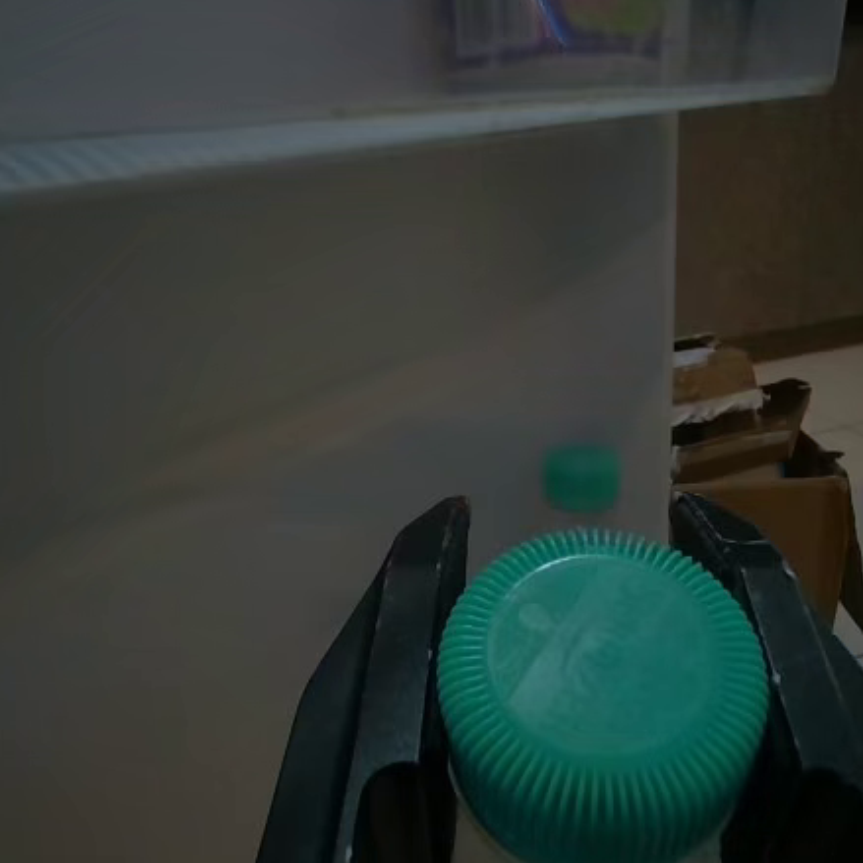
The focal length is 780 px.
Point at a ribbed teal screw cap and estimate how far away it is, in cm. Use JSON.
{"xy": [600, 667], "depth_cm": 6.9}
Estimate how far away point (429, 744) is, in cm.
6.8
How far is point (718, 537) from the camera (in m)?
0.088
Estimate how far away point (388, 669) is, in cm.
7.2
